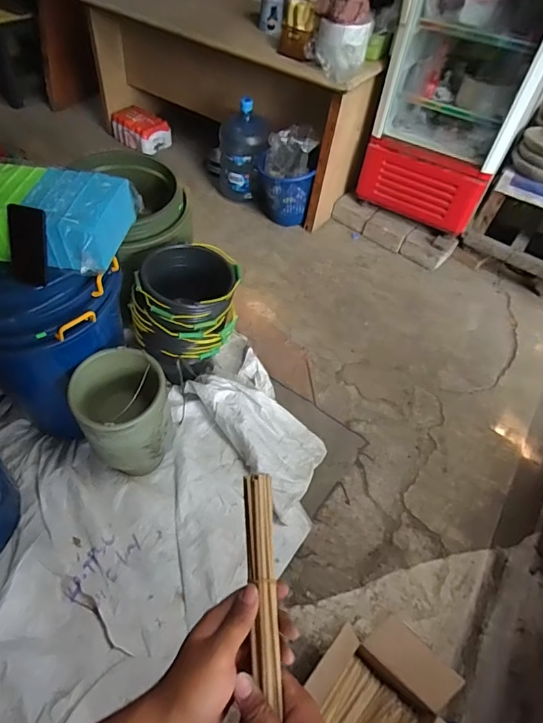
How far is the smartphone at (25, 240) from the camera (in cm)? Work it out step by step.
Edge pixels: (26, 206), (29, 284)
True size parallel to the image plane ≈ 16.6 cm
Size in pixels = √((29 − 26)² + (284 − 206)²) = 78 px
Focal length ≈ 450 px
Depth = focal length × true size ÷ size in pixels = 450 × 16.6 ÷ 78 = 95.8 cm
